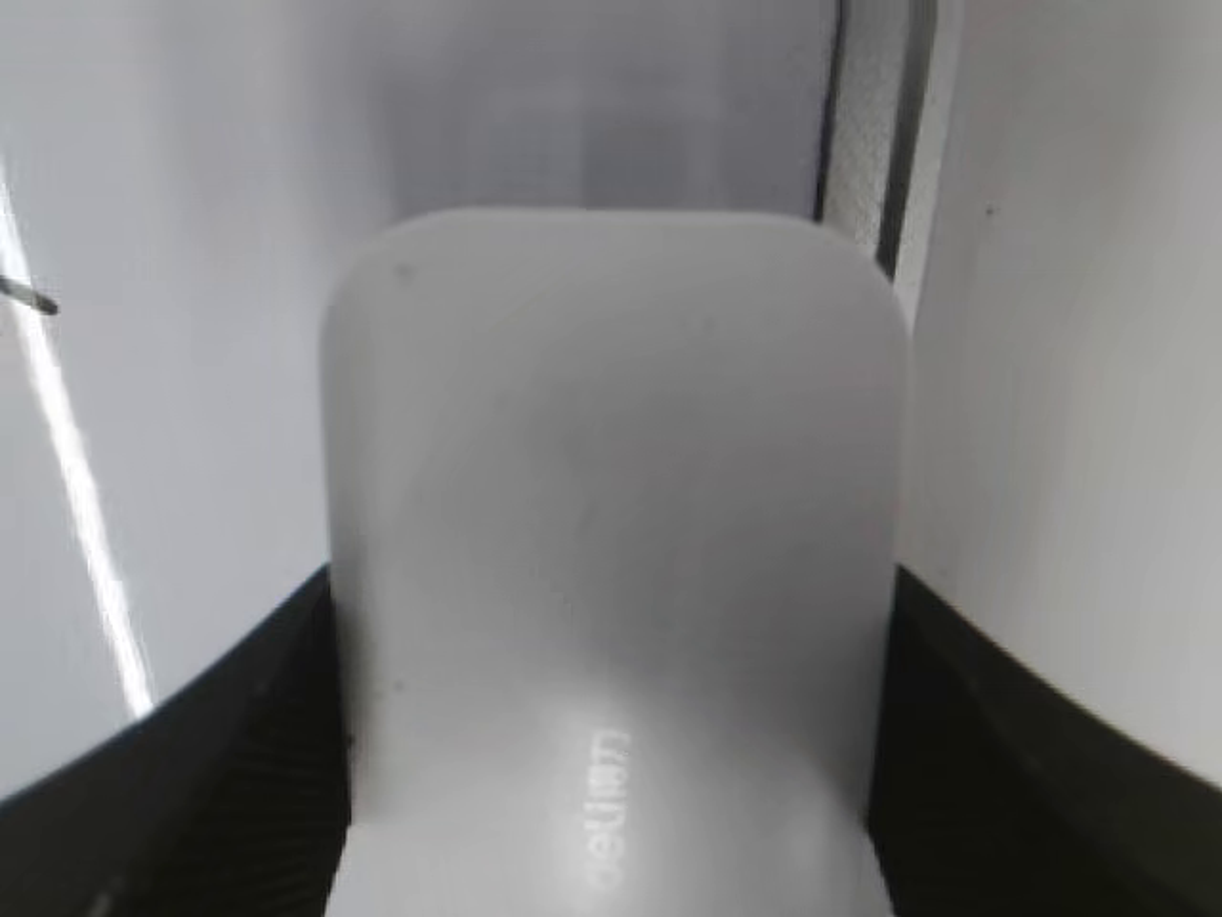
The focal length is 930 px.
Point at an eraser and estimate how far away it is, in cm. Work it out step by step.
Location: (613, 574)
Edges: (331, 563), (892, 563)
Apparent span = 892 − 331 = 561 px
Real span ≈ 6.0 cm
Distance from the camera = focal length × real span ÷ apparent span = 930 × 6.0 ÷ 561 = 9.9 cm
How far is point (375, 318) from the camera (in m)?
0.10
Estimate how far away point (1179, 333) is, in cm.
16.8
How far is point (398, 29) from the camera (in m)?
0.14
